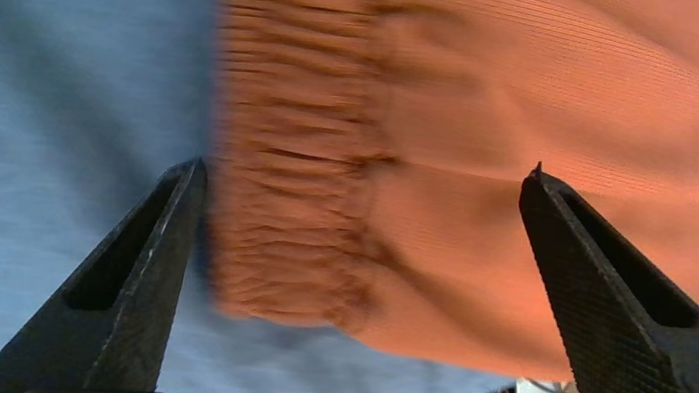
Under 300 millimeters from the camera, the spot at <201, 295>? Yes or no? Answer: yes
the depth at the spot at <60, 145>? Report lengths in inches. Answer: 5 inches
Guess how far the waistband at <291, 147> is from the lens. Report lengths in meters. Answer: 0.13 meters
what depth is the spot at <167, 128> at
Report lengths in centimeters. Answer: 13 centimeters
